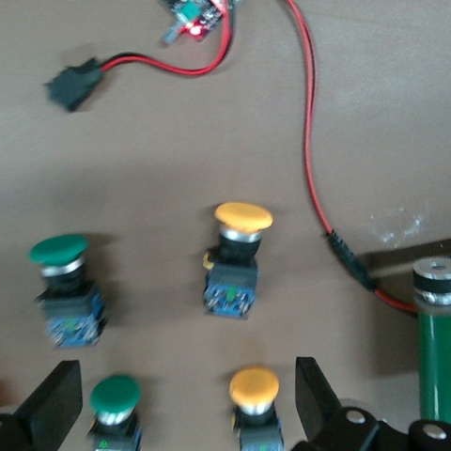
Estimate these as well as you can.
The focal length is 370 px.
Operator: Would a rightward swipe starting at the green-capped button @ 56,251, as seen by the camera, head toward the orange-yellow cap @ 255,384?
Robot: Yes.
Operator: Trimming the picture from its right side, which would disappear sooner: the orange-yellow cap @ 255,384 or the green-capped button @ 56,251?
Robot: The orange-yellow cap.
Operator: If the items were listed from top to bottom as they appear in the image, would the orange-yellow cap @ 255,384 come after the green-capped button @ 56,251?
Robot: Yes.
